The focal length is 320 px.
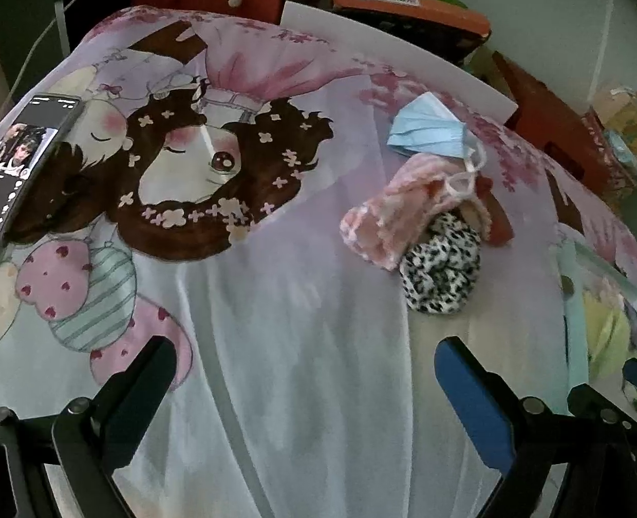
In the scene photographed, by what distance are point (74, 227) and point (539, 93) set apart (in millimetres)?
802

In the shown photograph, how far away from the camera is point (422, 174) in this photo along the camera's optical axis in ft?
0.712

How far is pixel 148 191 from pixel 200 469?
188 millimetres

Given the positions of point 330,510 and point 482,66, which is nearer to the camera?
point 330,510

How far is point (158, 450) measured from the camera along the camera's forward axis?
138 millimetres

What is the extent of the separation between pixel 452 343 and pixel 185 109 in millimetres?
267

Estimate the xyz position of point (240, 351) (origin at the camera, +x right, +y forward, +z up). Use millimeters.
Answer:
(-45, 176, -54)

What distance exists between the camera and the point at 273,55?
0.314 meters

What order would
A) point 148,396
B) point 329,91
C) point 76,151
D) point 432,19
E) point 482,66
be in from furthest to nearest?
point 482,66 > point 432,19 > point 329,91 > point 76,151 > point 148,396

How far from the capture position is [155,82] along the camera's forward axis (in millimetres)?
238

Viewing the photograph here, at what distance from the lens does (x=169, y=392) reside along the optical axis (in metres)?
0.155

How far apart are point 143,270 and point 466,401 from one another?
186mm

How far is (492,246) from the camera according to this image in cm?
27.5

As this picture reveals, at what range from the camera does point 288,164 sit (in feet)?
0.800

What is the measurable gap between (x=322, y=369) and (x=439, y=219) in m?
0.138

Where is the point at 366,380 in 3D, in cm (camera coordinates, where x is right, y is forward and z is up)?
(3.0, 18.8, -7.6)

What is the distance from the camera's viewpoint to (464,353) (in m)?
0.096

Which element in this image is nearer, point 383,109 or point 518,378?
point 518,378

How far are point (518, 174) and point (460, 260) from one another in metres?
0.259

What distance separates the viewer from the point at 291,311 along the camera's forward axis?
194mm

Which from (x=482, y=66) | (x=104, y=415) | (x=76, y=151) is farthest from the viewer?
(x=482, y=66)

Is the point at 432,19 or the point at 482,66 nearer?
the point at 432,19

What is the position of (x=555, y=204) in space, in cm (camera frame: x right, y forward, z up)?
(34.9, 36.3, 7.6)
